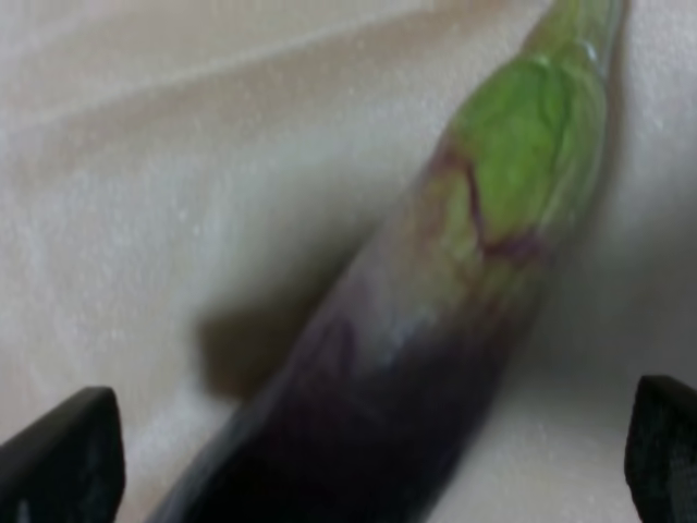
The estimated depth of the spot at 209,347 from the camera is 14.3 centimeters.
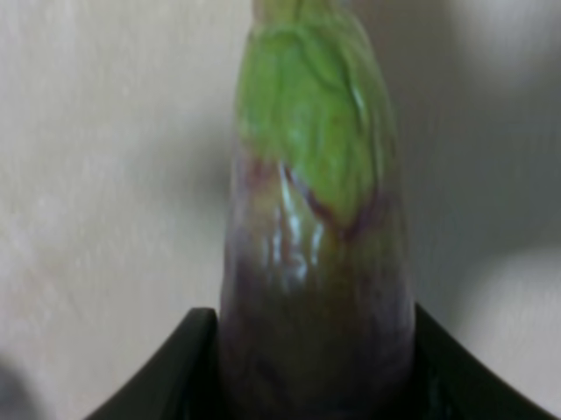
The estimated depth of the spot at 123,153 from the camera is 12.8 centimeters.
